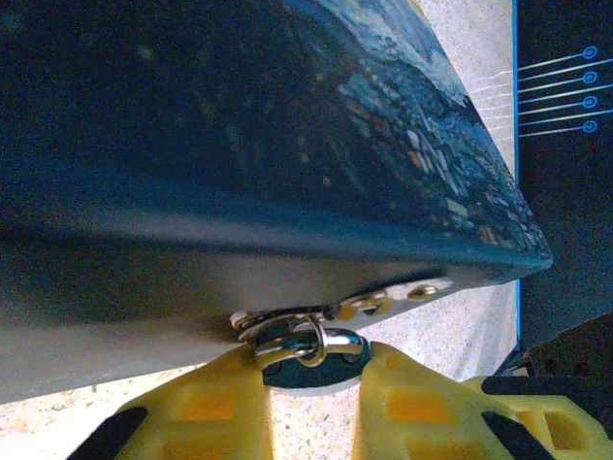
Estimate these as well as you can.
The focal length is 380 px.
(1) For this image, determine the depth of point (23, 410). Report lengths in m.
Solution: 0.114 m
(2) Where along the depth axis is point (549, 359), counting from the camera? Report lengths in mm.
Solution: 154 mm
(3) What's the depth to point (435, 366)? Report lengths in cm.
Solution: 35.1 cm
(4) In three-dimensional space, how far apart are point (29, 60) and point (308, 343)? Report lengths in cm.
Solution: 5.8 cm
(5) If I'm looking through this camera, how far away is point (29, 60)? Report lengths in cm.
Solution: 3.0 cm
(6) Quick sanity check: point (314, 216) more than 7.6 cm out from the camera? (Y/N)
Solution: N
